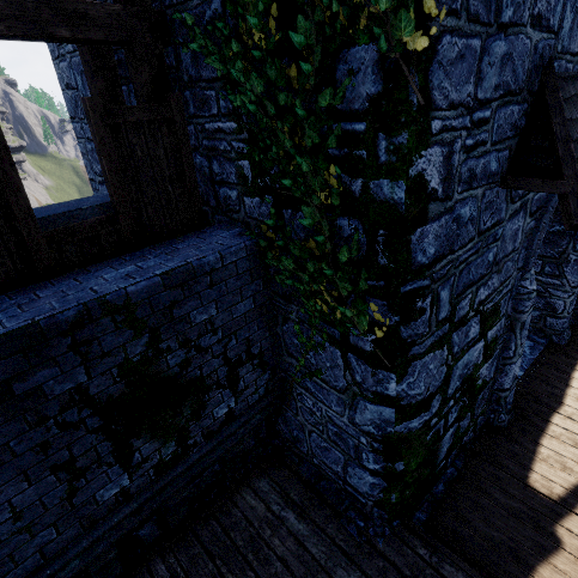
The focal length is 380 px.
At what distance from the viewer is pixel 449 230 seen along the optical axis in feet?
12.4

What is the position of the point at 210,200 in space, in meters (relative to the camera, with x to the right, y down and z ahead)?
(-1.16, -1.32, 5.75)

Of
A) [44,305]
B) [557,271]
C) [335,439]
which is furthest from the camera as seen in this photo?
[557,271]

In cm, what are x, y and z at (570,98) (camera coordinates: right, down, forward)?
(354, -239, 457)

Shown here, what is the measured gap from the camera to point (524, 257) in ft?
18.7

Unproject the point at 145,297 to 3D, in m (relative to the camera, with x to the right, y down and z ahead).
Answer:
(-1.46, 0.08, 4.02)

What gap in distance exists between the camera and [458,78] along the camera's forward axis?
3125 millimetres

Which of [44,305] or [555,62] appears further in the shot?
[555,62]

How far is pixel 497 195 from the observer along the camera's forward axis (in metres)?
4.34

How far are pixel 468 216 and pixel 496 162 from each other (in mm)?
708

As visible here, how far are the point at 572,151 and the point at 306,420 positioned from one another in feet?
16.0

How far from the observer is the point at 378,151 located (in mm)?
3240

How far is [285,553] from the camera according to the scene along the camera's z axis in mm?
5259

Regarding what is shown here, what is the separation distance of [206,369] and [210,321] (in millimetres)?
635

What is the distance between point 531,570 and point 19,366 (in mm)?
6315

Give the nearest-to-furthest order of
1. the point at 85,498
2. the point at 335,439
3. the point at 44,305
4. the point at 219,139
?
the point at 44,305, the point at 85,498, the point at 219,139, the point at 335,439

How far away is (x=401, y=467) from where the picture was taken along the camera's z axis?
4.93 m

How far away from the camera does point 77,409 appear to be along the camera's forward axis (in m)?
3.83

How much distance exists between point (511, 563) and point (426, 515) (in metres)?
1.14

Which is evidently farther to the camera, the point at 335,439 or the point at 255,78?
the point at 335,439

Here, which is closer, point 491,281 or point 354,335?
point 354,335

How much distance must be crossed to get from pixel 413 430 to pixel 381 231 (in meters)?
2.65

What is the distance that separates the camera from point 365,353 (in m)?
4.29
